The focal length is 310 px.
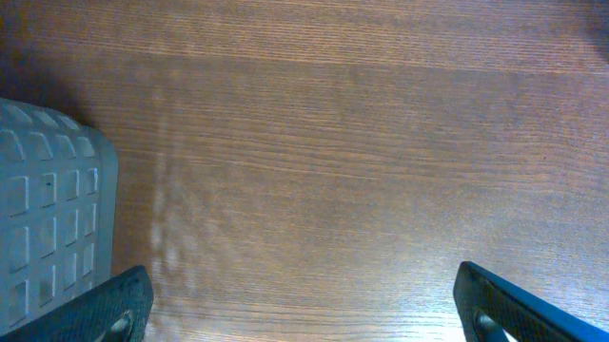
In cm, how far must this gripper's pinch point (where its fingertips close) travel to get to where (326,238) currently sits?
21.1

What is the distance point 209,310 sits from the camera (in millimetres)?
320

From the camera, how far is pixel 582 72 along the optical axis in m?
0.268

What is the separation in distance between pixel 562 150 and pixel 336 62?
0.220m

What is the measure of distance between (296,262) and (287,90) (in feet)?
0.550

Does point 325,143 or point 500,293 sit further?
point 325,143

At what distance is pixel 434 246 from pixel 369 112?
14.2 centimetres

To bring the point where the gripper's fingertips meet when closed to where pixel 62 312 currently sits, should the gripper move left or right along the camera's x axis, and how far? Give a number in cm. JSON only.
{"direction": "left", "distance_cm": 5.1}

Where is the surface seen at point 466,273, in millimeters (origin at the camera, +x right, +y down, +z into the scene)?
(47, 30, 89)

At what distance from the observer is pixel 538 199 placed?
283 mm

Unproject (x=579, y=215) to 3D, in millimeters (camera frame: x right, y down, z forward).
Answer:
(251, 40, 281)

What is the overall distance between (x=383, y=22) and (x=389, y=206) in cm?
16.9

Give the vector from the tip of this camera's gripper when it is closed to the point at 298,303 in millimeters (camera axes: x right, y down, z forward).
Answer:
(-7, 100, 217)

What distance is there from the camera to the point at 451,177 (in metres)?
0.287

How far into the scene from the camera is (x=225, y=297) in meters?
0.317

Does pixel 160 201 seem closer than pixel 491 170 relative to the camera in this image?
No

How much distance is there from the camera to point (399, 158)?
28.9 cm

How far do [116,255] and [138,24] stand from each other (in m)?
0.233

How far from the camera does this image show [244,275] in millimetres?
313

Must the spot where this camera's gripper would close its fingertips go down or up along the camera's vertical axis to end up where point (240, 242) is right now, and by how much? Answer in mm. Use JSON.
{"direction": "down", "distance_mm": 38}

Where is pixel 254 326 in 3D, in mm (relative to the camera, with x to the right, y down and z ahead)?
(-53, 161, 318)

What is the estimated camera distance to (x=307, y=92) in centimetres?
28.9

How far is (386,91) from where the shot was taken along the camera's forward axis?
283mm

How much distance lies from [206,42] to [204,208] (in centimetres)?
16.1

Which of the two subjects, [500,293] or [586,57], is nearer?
[500,293]
